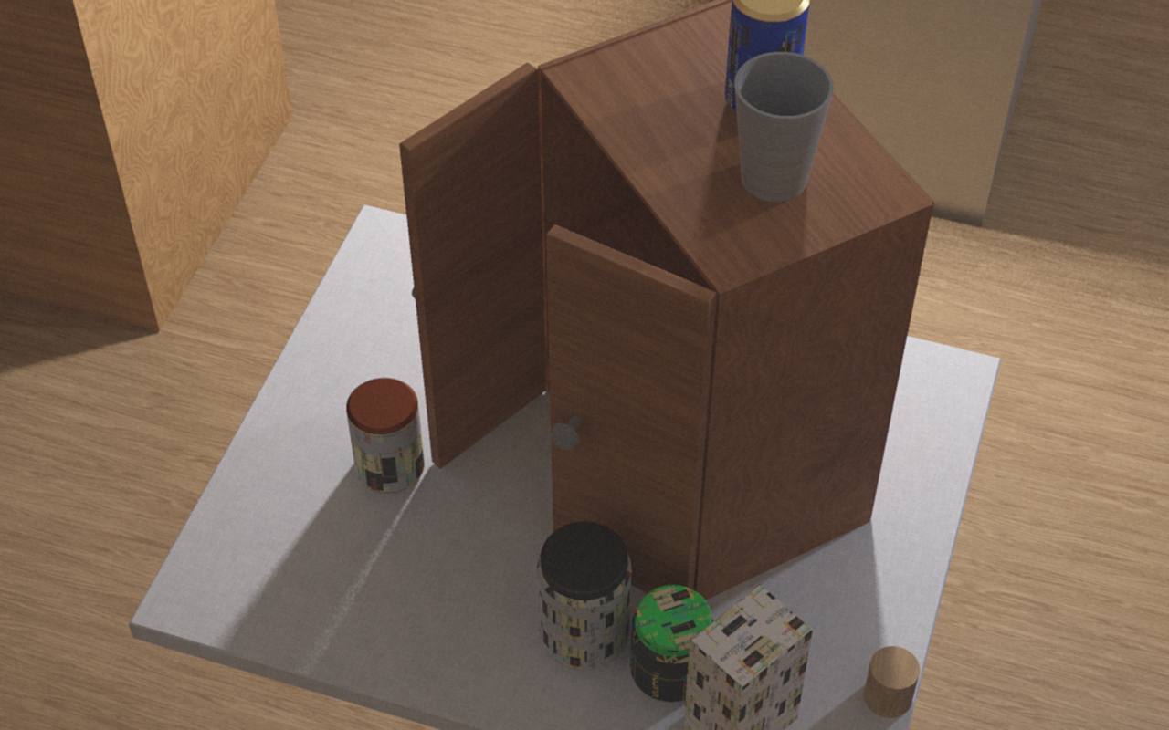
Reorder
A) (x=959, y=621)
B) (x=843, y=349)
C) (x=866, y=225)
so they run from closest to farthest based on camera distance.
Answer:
(x=866, y=225) < (x=843, y=349) < (x=959, y=621)

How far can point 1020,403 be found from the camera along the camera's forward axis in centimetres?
290.7

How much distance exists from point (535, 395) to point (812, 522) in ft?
1.146

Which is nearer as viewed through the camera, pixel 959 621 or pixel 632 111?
pixel 632 111

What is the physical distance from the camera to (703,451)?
1747mm

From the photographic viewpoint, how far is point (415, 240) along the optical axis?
1780 mm

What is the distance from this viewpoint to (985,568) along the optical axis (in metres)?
2.717

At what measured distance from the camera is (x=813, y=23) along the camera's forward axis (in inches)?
115.49

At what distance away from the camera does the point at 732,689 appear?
5.630 feet

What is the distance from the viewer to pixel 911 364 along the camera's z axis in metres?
2.144

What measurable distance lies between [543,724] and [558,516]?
0.691ft

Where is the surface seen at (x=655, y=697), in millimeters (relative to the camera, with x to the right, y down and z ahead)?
(69, 322, 1866)

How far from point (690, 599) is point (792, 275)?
377mm

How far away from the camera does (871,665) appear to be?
1.835 m

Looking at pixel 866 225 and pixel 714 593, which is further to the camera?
pixel 714 593

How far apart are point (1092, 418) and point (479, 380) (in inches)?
48.98

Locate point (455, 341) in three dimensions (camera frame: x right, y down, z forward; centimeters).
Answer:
(-12.9, -2.3, 192.3)
